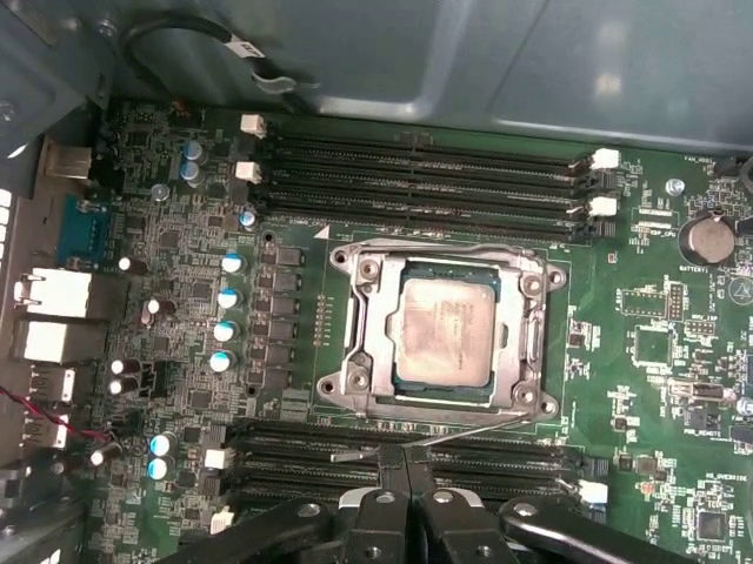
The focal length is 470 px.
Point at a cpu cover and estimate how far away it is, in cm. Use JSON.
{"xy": [367, 324], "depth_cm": 19.5}
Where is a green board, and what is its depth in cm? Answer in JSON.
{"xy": [659, 351], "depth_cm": 20.2}
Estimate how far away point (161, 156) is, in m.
0.205
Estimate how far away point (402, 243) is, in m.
0.203
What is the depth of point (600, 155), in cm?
19.1
